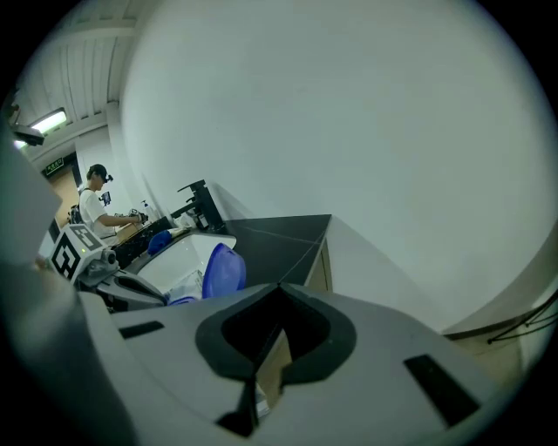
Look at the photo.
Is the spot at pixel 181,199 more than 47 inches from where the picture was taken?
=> no
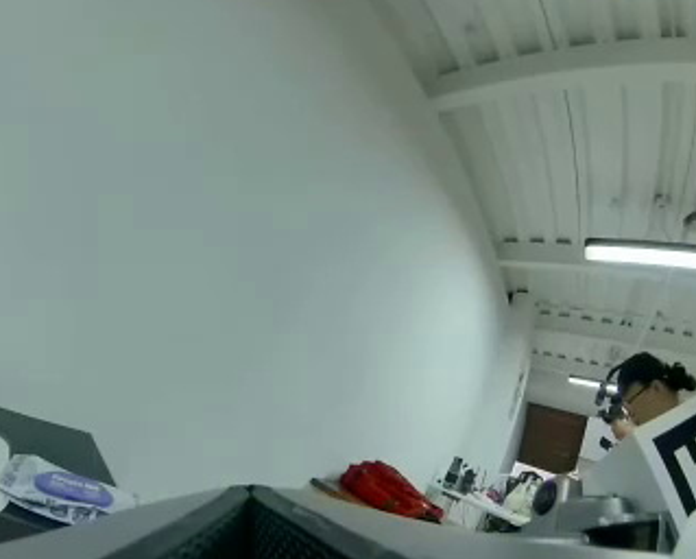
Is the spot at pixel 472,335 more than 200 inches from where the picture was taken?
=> no
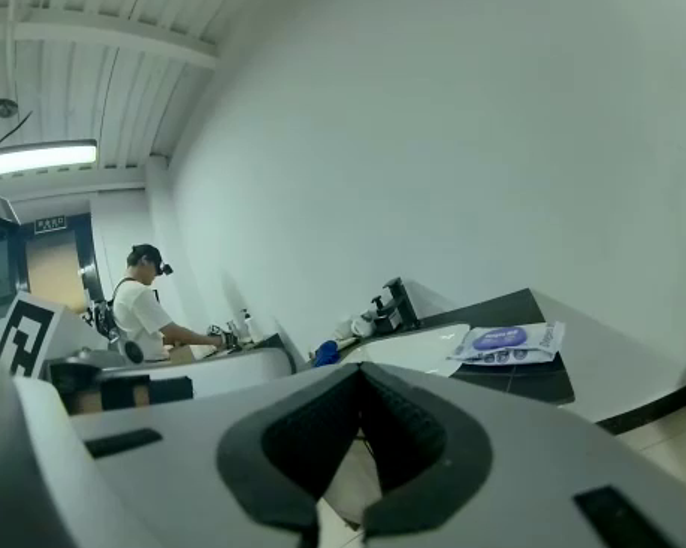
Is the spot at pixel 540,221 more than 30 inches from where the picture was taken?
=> no
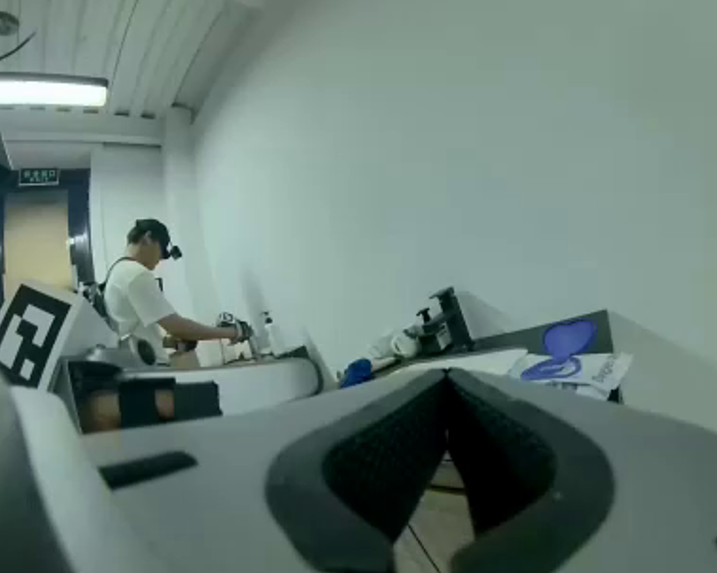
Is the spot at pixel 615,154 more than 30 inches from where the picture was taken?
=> no
